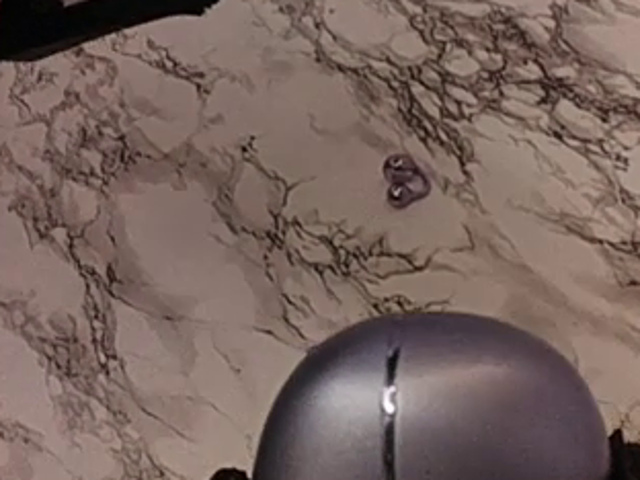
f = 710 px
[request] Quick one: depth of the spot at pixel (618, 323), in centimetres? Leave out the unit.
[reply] 31.0
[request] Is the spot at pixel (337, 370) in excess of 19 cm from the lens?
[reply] No.
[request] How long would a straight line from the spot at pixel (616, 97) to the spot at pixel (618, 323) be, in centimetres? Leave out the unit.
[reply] 16.9
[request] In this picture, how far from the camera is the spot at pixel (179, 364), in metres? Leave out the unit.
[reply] 0.336
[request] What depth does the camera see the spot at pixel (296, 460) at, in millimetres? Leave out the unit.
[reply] 80
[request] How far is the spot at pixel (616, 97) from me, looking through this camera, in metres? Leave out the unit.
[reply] 0.410
